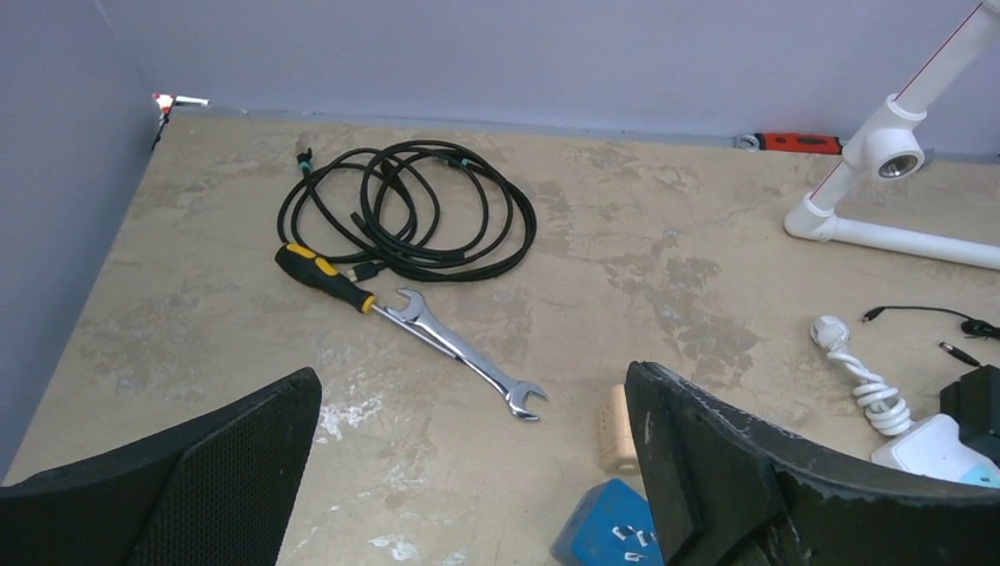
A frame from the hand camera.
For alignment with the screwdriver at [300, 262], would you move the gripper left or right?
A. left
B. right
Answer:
A
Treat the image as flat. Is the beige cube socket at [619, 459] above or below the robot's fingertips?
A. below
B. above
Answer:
A
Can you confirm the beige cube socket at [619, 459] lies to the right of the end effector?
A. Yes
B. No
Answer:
A
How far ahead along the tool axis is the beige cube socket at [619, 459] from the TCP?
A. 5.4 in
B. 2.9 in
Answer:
B
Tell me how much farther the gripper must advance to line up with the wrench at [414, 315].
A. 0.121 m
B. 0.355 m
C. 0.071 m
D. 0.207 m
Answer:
D
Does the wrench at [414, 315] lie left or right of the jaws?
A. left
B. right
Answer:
A
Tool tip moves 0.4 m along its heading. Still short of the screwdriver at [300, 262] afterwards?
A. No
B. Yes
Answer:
A
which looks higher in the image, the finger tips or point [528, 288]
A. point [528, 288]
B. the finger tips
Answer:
A
